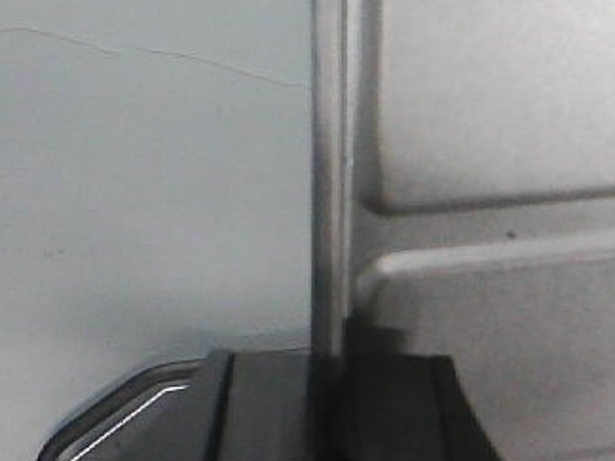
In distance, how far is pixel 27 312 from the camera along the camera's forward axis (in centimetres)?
89.0

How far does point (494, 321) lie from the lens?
0.471 ft

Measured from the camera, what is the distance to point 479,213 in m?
0.138

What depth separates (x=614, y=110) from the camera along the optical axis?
141 millimetres

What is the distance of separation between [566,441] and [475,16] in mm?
73

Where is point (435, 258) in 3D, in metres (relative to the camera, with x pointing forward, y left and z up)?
(0.135, -0.018, -0.004)

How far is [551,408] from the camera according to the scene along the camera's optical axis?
0.153 metres

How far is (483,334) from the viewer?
14.4 cm

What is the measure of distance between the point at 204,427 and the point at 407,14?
2.44 inches

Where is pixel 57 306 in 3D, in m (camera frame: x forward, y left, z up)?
(0.891, 0.236, -0.072)

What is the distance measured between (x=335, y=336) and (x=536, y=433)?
52 mm

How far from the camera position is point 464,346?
0.143 meters

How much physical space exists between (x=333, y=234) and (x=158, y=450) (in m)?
0.040

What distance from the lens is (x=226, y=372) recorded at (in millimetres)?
113

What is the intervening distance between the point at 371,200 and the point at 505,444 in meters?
0.049

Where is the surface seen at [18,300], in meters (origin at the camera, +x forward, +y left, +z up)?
(0.888, 0.272, -0.066)

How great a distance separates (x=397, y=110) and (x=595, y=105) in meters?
0.032

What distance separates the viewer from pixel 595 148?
142mm
